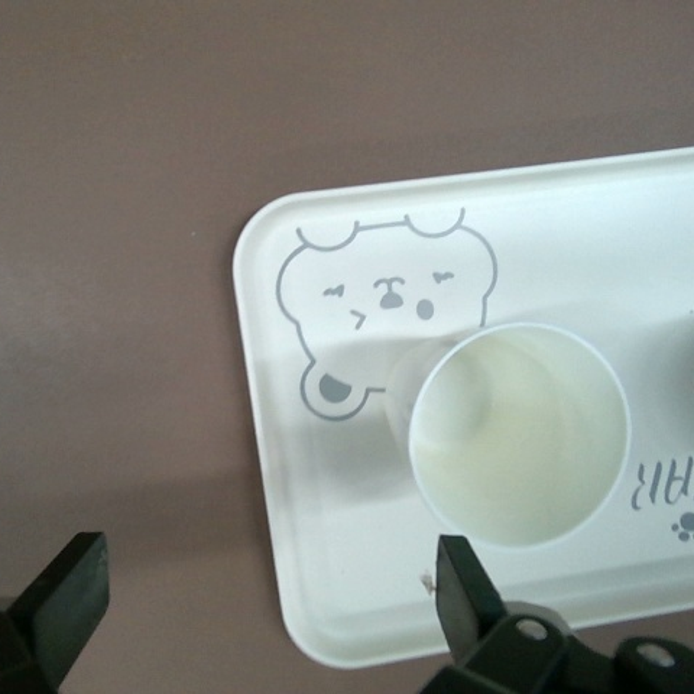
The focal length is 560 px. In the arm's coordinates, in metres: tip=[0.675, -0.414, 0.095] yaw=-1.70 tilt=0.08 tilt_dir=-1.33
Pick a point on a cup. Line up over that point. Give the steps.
Cup: at (509, 418)
Spot straight below the gripper: (269, 476)
Gap right in the picture ~ 0.115 m
Gap up in the picture ~ 0.022 m
Picture right, in the arm's axes = (cos(yaw), sin(yaw)) = (cos(-1.70), sin(-1.70)) = (-0.129, -0.992)
Picture up, in the arm's axes = (-sin(yaw), cos(yaw)) = (0.992, -0.129)
Move = gap right * picture right + gap up * picture up = 0.115 * (-0.129, -0.992) + 0.022 * (0.992, -0.129) = (0.007, -0.117) m
Goal = tip + move = (0.675, -0.414) + (0.007, -0.117) = (0.682, -0.531) m
Distance to move = sqrt(0.007**2 + (-0.117)**2) = 0.117 m
Lined up to begin with (within 0.02 m)? 0.117 >= 0.02, so no
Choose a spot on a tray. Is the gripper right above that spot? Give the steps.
Tray: at (628, 252)
Spot straight below the gripper: (269, 476)
Gap right in the picture ~ 0.173 m
Gap up in the picture ~ 0.101 m
Picture right, in the arm's axes = (cos(yaw), sin(yaw)) = (cos(-1.70), sin(-1.70)) = (-0.129, -0.992)
Picture up, in the arm's axes = (-sin(yaw), cos(yaw)) = (0.992, -0.129)
Move = gap right * picture right + gap up * picture up = 0.173 * (-0.129, -0.992) + 0.101 * (0.992, -0.129) = (0.078, -0.185) m
Goal = tip + move = (0.675, -0.414) + (0.078, -0.185) = (0.753, -0.599) m
Distance to move = sqrt(0.078**2 + (-0.185)**2) = 0.201 m
Lined up (within 0.02 m)? 0.201 >= 0.02, so no
